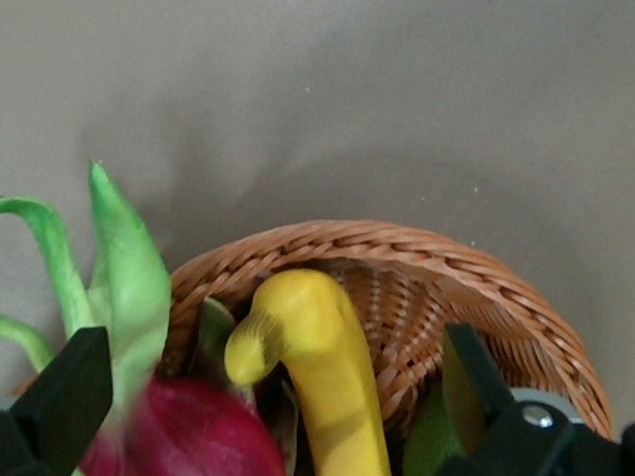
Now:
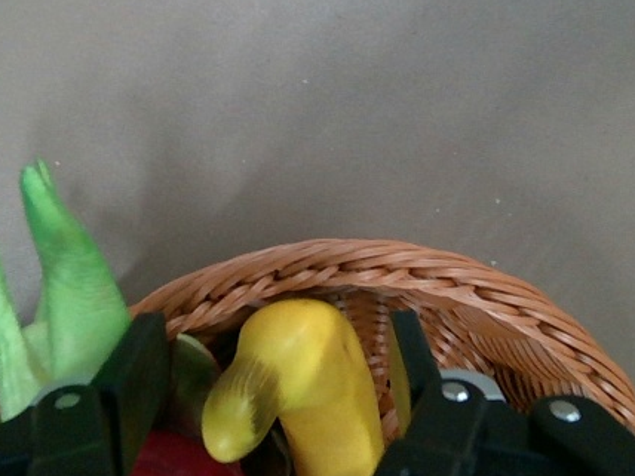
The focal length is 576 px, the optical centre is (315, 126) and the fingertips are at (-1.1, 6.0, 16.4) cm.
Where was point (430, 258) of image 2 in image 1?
[410, 235]
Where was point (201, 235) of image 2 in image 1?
[220, 220]
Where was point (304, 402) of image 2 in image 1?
[305, 348]
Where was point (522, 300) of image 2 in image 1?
[487, 269]
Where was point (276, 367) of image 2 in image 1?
[281, 319]
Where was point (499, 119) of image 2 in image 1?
[475, 119]
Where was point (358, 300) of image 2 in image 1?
[355, 275]
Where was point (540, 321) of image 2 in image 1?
[501, 286]
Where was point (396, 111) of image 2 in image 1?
[386, 114]
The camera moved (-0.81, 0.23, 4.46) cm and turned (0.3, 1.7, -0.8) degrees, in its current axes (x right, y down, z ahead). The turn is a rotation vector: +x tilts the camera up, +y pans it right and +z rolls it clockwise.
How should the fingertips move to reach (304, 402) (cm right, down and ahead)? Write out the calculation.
Same point in image 1: (305, 348)
Lens distortion: small
Without the rotation = (305, 348) rotated by (-0.3, -1.7, 0.8) degrees = (285, 351)
Parallax in y = 351 - 402 = -51 px
Pixels from centre = 351 - 126 = 225 px
Depth = (focal length * move down - pixels from centre * move ahead) / parallax = (576 * 0.23 - 225 * 4.46) / (-51) = (132.48 - 1003.5) / (-51) = -871.02 / (-51) = 17.1 cm
Right of the camera = (x - centre x) * depth / focal length = (304 - 315) * 17.1 / 576 = -0.3 cm
Down from the camera = (y - centre y) * depth / focal length = (402 - 126) * 17.1 / 576 = 8.2 cm
Offset = (right, down, depth) - fingertips = (-0.3, 8.2, 17.1) - (-1.1, 6.0, 16.4) = (0.8, 2.2, 0.7) cm
Would the fingertips close on that exact spot? no
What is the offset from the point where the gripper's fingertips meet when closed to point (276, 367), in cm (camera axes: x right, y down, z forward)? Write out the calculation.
Same point in image 1: (281, 319)
Lens distortion: small
Without the rotation = (281, 319) rotated by (-0.3, -1.7, 0.8) degrees = (261, 322)
Parallax in y = 322 - 367 = -45 px
Pixels from centre = 322 - 126 = 196 px
Depth = (focal length * move down - pixels from centre * move ahead) / parallax = (576 * 0.23 - 196 * 4.46) / (-45) = (132.48 - 874.16) / (-45) = -741.68 / (-45) = 16.5 cm
Right of the camera = (x - centre x) * depth / focal length = (276 - 315) * 16.5 / 576 = -1.1 cm
Down from the camera = (y - centre y) * depth / focal length = (367 - 126) * 16.5 / 576 = 6.9 cm
Offset = (right, down, depth) - fingertips = (-1.1, 6.9, 16.5) - (-1.1, 6.0, 16.4) = (0.0, 0.9, 0.1) cm
Would the fingertips close on that exact spot? yes
